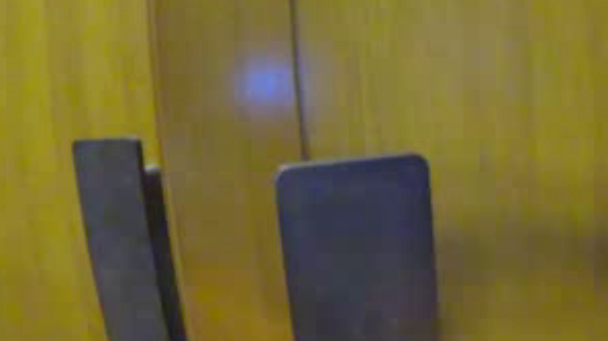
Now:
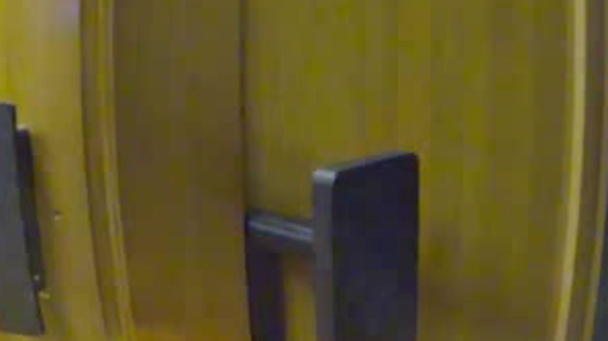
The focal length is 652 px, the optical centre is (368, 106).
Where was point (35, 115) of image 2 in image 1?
[167, 143]
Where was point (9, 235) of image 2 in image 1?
[140, 300]
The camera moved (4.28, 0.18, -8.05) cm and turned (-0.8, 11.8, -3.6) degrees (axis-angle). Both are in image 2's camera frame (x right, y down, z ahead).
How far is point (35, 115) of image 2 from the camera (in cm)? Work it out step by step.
In image 1: (167, 143)
Lens distortion: too large to triangulate
Estimated depth ≈ 32.6 cm
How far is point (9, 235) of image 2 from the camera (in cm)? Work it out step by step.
In image 1: (140, 300)
Lens distortion: too large to triangulate
Estimated depth ≈ 30.2 cm
